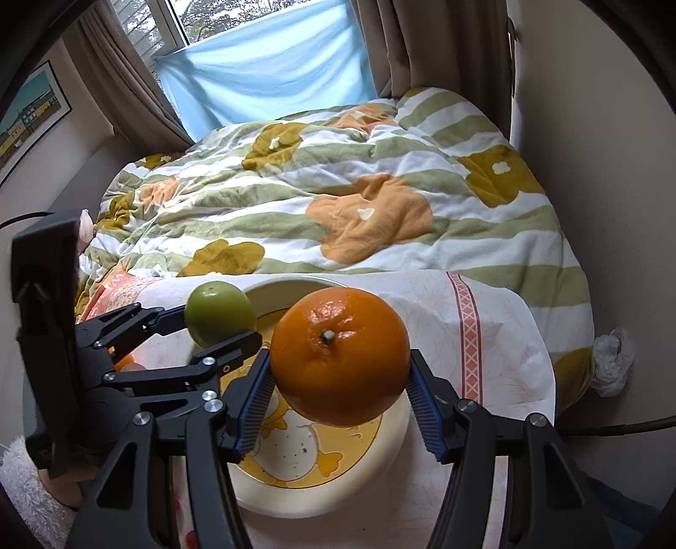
The camera is separated from the point at 509,146 by 53.2 centimetres.
Seen from the camera, of the point at 383,223 and the point at 263,379 the further one is the point at 383,223.
The 3D distance between the point at 512,311 and the point at 298,451 comes to 21.5 centimetres.
The estimated distance from the point at 509,146 to the point at 383,223 is 48.2 centimetres.
Judging by eye, the point at 298,451 is 17.1 centimetres from the camera.
Between the point at 512,311 and the point at 399,98, the more distant from the lens is the point at 399,98.
The point at 206,267 has a depth from the camera of 58.2 centimetres.
From the point at 399,98 to the point at 263,379 it is 111.9 centimetres.
